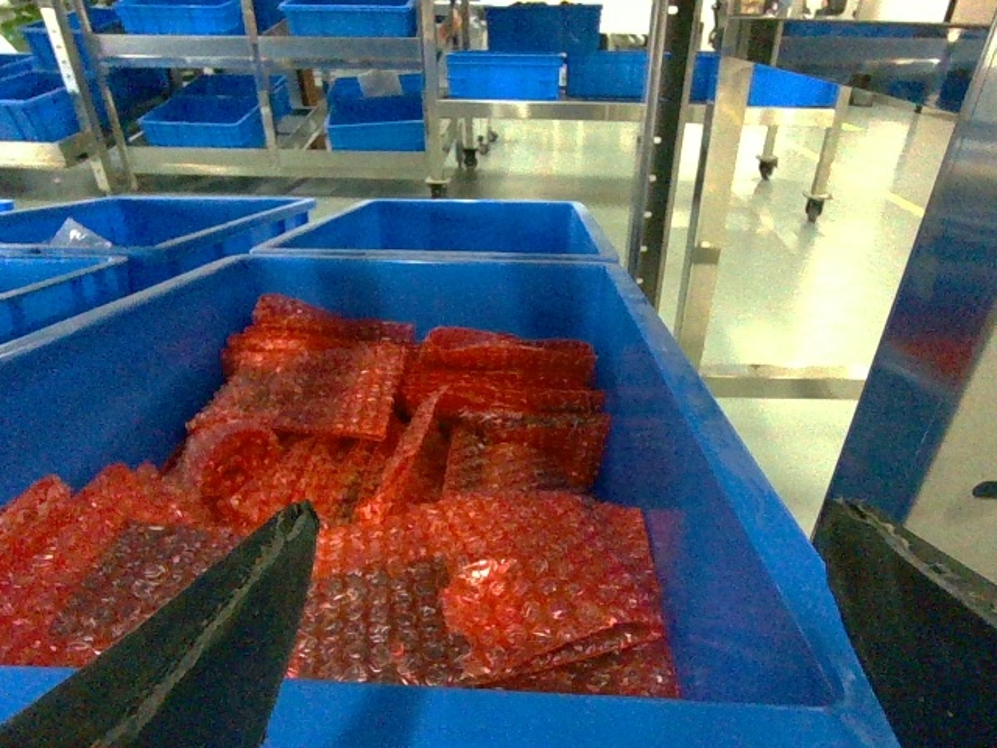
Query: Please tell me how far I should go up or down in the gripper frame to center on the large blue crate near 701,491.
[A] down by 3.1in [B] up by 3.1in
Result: A
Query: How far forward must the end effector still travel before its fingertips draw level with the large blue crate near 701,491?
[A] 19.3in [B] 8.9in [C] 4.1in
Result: C
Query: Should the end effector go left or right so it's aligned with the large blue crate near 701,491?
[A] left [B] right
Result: B
